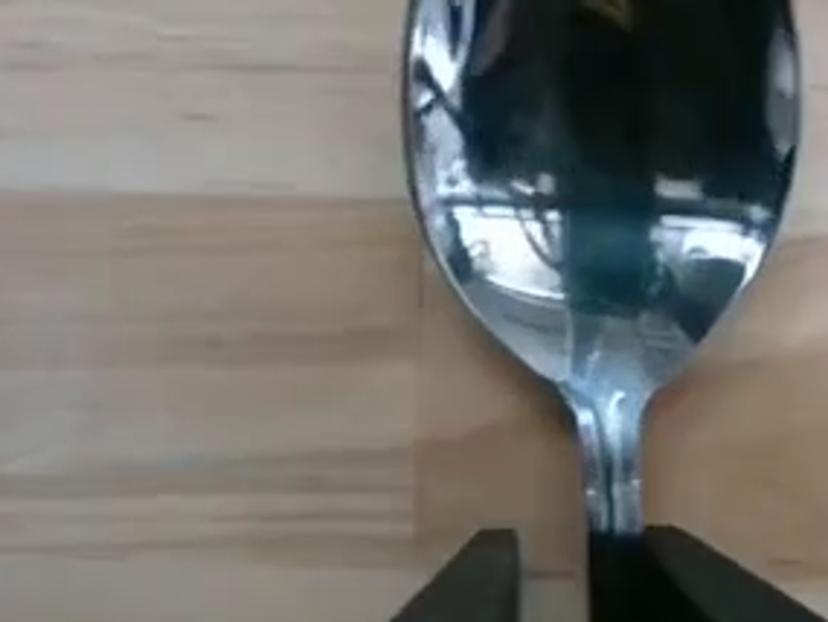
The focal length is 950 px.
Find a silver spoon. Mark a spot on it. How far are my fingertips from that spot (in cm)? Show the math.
Where the fingertips would meet: at (577, 564), depth: about 11.0 cm
Silver spoon: at (602, 42), depth: about 9.1 cm
Ahead = object depth - fingertip depth = 9.1 - 11.0 = -1.9 cm
Right of the fingertips: about 0.1 cm
Down from the fingertips: about -5.4 cm
Total distance = sqrt(ahead^2 + right^2 + down^2) = sqrt((-1.9)^2 + 0.1^2 + (-5.4)^2) = 5.7 cm
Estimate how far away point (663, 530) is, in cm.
10.3
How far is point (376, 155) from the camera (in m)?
0.104
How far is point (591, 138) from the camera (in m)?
0.092
